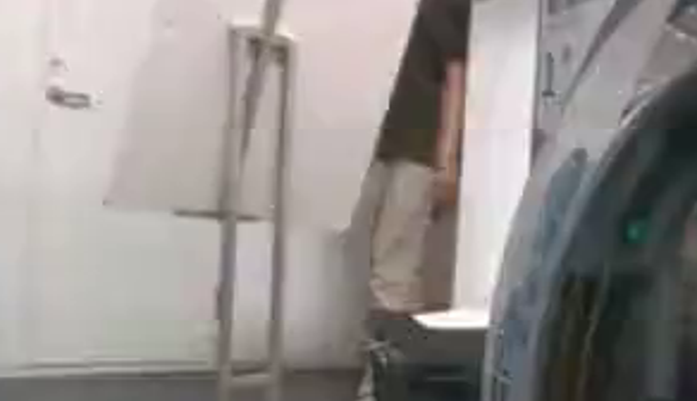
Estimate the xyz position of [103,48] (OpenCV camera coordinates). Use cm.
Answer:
(-93.3, -58.8, 335.0)

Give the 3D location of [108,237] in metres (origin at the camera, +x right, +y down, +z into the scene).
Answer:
(-0.921, 0.152, 3.329)

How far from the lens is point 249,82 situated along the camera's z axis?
1599 millimetres

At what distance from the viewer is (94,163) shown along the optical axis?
3.323m

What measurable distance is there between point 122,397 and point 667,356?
283.7 cm

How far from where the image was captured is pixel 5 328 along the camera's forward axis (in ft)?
10.485

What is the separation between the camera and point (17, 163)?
3.227 metres

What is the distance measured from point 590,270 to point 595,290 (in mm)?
13

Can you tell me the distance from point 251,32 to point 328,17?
6.92 inches

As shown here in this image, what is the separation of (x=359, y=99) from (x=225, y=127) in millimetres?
317

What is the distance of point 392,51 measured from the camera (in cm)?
178.3

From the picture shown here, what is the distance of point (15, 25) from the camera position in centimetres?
324.1

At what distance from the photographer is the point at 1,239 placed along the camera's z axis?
10.494ft

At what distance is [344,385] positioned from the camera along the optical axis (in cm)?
327.0

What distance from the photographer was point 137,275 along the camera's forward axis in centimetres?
336.5

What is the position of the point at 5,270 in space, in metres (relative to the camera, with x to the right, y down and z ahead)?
(-1.249, 0.269, 3.202)
